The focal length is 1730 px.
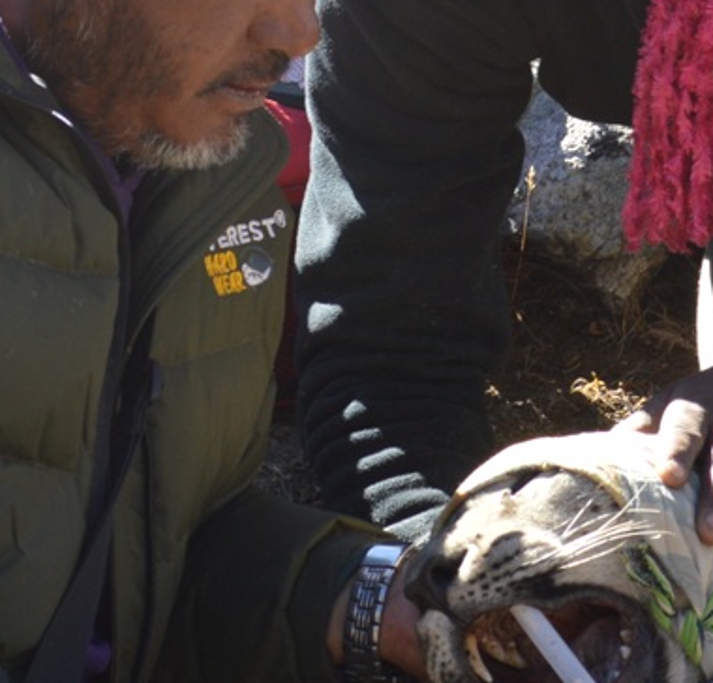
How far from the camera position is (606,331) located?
182 inches

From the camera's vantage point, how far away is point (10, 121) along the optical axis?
8.50ft

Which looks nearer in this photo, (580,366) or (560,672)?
(560,672)

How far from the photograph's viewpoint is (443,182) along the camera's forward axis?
3.91 m

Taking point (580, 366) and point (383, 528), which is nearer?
point (383, 528)

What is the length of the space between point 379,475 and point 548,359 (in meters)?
1.03

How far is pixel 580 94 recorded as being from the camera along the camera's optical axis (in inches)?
159

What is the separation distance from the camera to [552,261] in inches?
185

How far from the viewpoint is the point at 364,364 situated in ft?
12.7

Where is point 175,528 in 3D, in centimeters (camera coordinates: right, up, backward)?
(-33, -34, -313)

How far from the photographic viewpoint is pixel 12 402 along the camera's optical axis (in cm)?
254

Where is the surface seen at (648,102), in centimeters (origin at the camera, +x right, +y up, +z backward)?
(59, 48, -356)

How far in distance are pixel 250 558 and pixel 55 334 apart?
0.81 metres

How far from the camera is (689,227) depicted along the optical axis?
3.60 metres

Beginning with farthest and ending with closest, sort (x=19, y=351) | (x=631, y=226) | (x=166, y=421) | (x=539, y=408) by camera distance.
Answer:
(x=539, y=408), (x=631, y=226), (x=166, y=421), (x=19, y=351)

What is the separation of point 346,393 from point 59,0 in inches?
55.1

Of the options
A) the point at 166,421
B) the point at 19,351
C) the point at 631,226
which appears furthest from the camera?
the point at 631,226

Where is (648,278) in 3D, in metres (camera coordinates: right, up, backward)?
(0.78, 0.17, -4.65)

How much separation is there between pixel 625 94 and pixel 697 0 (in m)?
0.53

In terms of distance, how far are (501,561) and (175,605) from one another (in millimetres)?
775

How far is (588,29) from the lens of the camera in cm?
382

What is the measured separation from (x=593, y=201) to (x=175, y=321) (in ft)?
6.13

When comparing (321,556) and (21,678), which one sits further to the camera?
(321,556)
